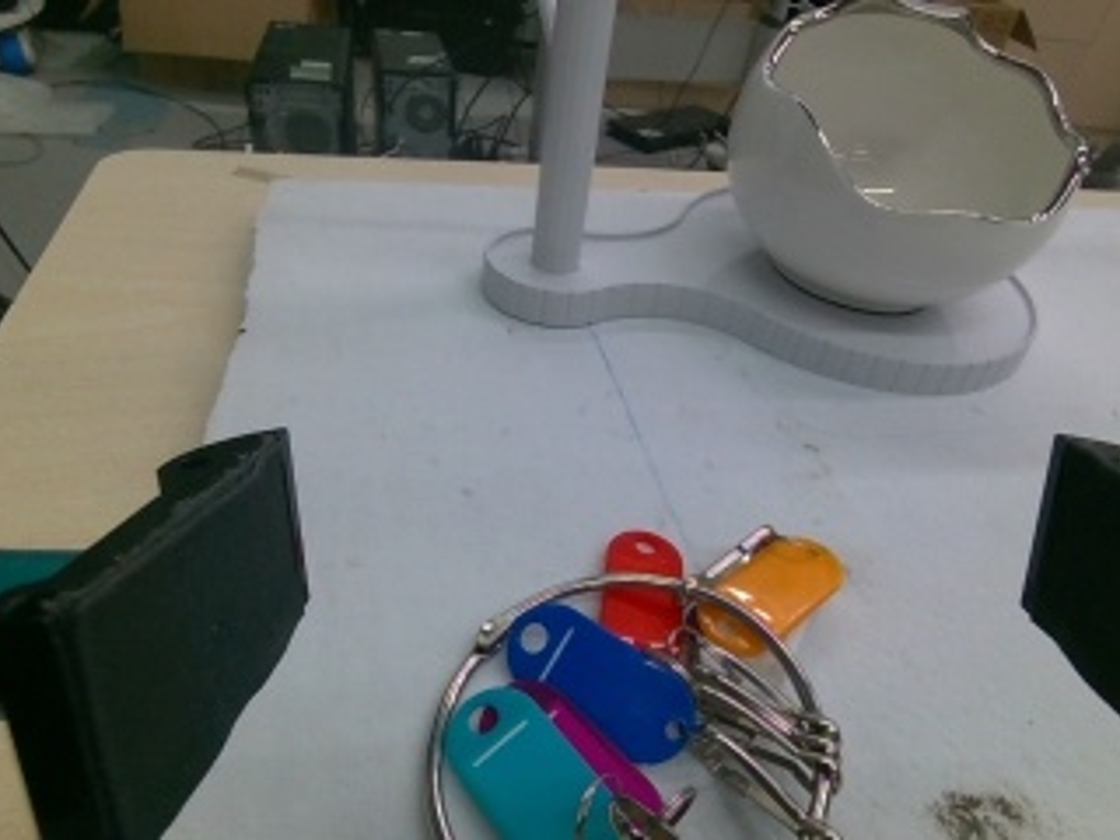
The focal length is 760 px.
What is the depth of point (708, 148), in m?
2.26
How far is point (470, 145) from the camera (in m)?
2.06
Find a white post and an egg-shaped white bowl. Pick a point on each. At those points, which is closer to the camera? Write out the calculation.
White post: at (579, 36), depth ≈ 25.6 cm
Egg-shaped white bowl: at (911, 152), depth ≈ 35.3 cm
Depths: 25.6 < 35.3
Answer: white post
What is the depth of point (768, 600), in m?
0.20
